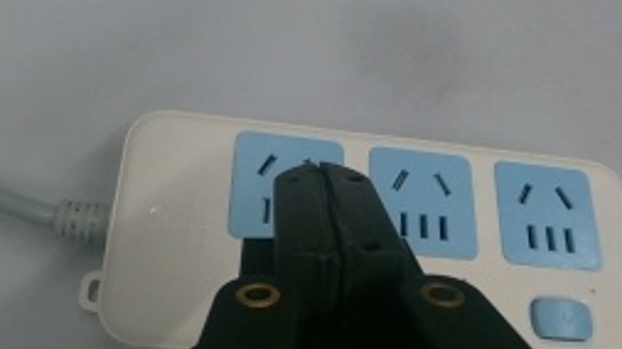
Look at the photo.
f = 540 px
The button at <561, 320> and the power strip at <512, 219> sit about 3 centimeters from each other.
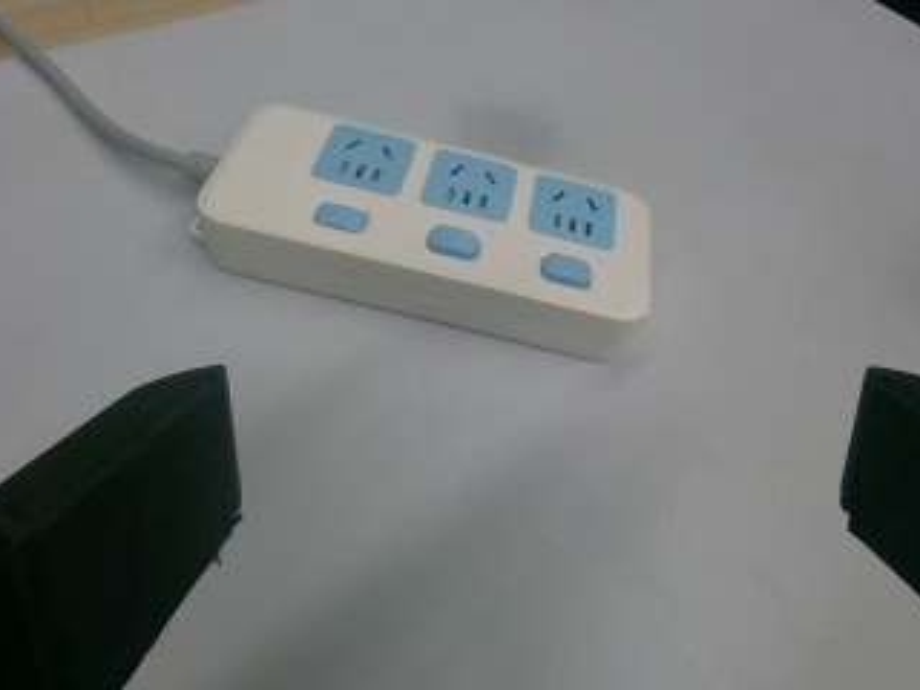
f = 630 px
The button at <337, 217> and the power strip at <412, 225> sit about 3 centimeters from each other.
